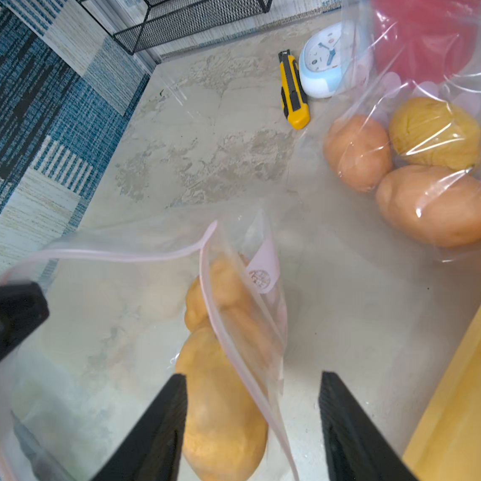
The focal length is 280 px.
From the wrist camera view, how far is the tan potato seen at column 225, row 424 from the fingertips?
6.7cm
